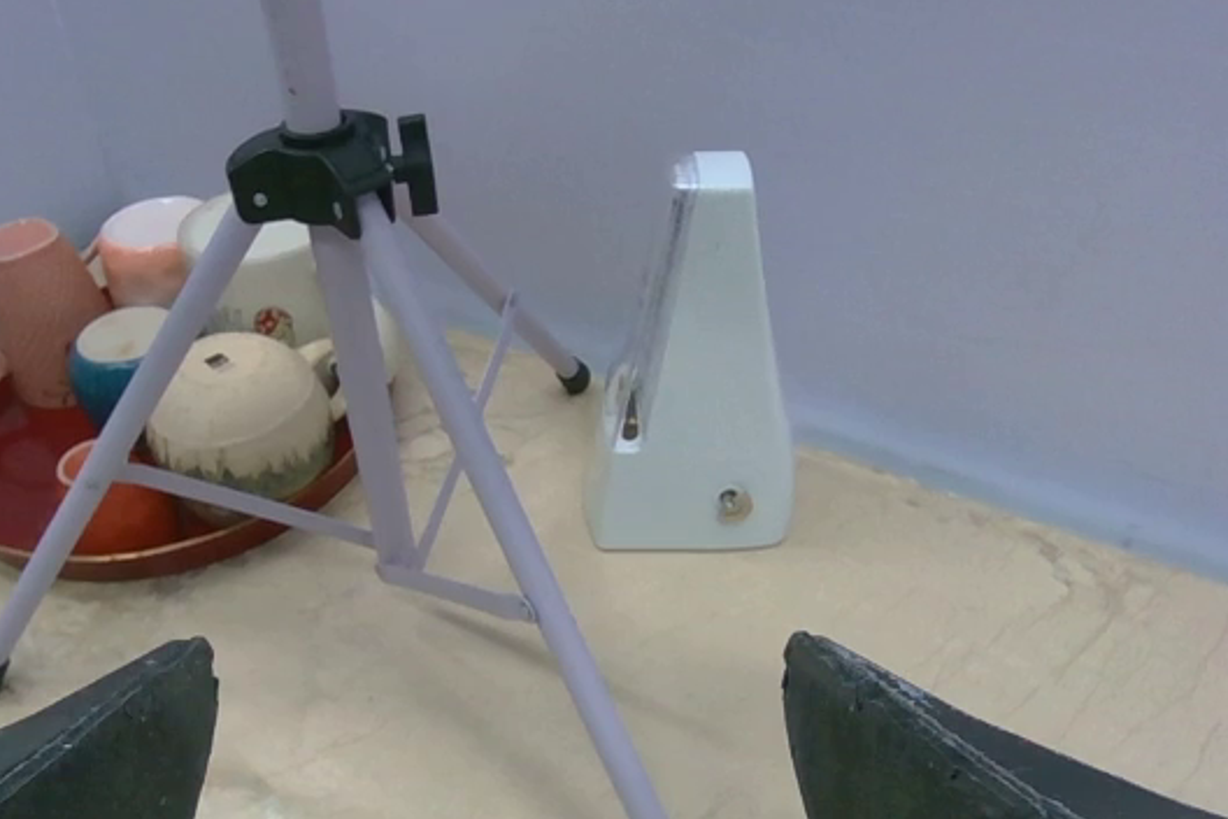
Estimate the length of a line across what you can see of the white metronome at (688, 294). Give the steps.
Real span ~ 20.3 cm
Edge pixels: (688, 154), (688, 550)
Span in pixels = 550 - 154 = 396 px
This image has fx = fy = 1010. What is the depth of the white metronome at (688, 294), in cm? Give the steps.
Distance = focal length * real span / span in pixels = 1010 * 20.3 / 396 = 51.8 cm
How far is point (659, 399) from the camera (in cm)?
49.5
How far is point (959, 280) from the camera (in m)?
0.533
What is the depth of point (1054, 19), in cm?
44.0
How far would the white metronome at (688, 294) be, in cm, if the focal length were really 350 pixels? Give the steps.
Distance = focal length * real span / span in pixels = 350 * 20.3 / 396 = 17.9 cm
